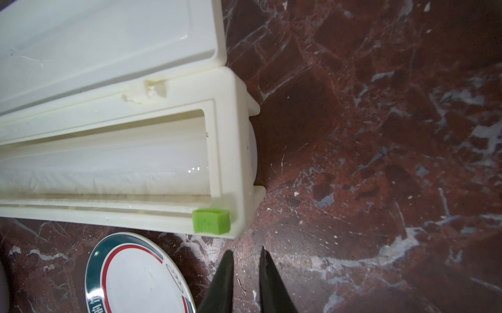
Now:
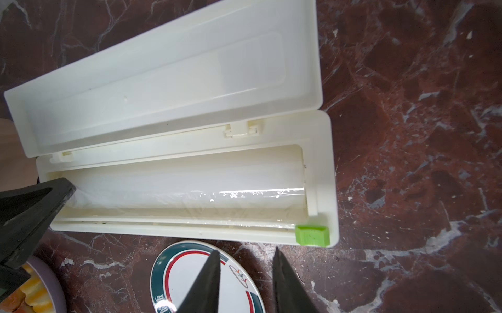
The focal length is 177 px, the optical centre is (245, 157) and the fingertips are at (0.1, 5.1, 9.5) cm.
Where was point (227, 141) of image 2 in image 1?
[131, 107]
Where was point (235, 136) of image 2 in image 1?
[135, 99]
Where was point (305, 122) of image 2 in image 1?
[207, 81]
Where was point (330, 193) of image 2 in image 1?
[235, 169]
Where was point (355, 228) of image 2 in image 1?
[301, 229]
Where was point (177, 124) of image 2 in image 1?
[88, 90]
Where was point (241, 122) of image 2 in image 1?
[138, 82]
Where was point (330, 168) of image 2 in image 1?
[234, 137]
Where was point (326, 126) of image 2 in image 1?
[231, 85]
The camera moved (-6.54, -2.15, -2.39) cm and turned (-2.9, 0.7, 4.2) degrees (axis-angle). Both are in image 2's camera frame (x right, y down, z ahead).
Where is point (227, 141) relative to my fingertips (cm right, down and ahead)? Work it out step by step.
Match in image 1: (131, 107)
Lens distortion: small
With the camera's turn undone = (131, 107) rotated by (2.9, -0.7, -4.2) degrees = (122, 106)
Parallax in x = 122 - 227 = -105 px
Pixels from centre = 122 - 245 = -123 px
Depth = (focal length * move right - pixels from centre * move ahead) / parallax = (177 * (-6.54) - (-123) * (-2.39)) / (-105) = (-1157.58 - 293.97) / (-105) = -1451.55 / (-105) = 13.8 cm
Right of the camera = (x - centre x) * depth / focal length = (227 - 245) * 13.8 / 177 = -1.4 cm
Down from the camera = (y - centre y) * depth / focal length = (141 - 157) * 13.8 / 177 = -1.2 cm
Offset = (right, down, depth) - fingertips = (-1.4, -1.2, 13.8) - (0.1, 5.1, 9.5) = (-1.5, -6.3, 4.3) cm
Between the fingers? no
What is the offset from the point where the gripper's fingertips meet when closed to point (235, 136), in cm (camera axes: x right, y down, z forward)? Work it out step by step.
Match in image 1: (135, 99)
Lens distortion: small
With the camera's turn undone = (135, 99) rotated by (2.9, -0.7, -4.2) degrees = (126, 97)
Parallax in x = 126 - 235 = -109 px
Pixels from centre = 126 - 245 = -119 px
Depth = (focal length * move right - pixels from centre * move ahead) / parallax = (177 * (-6.54) - (-119) * (-2.39)) / (-109) = (-1157.58 - 284.41) / (-109) = -1441.99 / (-109) = 13.2 cm
Right of the camera = (x - centre x) * depth / focal length = (235 - 245) * 13.2 / 177 = -0.7 cm
Down from the camera = (y - centre y) * depth / focal length = (136 - 157) * 13.2 / 177 = -1.6 cm
Offset = (right, down, depth) - fingertips = (-0.7, -1.6, 13.2) - (0.1, 5.1, 9.5) = (-0.8, -6.7, 3.7) cm
Between the fingers? no
